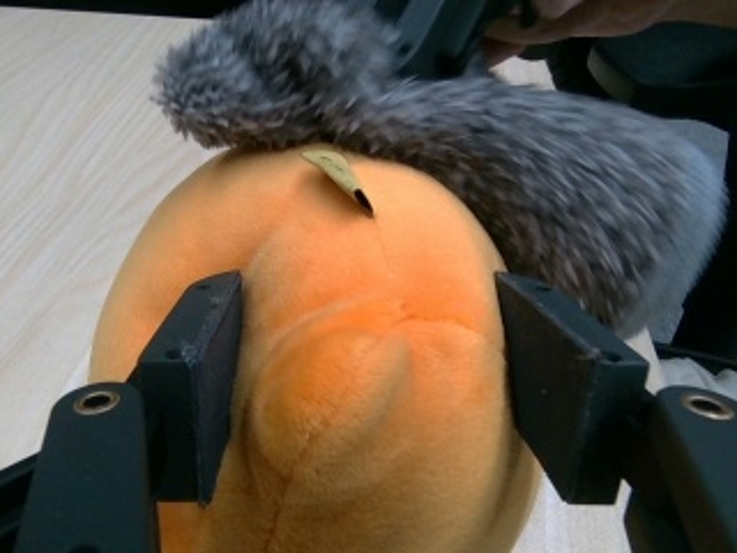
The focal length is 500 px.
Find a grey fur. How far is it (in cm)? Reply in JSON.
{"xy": [593, 192], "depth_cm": 10.9}
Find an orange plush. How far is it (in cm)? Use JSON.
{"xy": [378, 457], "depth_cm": 7.2}
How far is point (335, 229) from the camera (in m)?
0.088
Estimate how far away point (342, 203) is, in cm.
9.0
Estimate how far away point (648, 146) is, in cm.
11.1
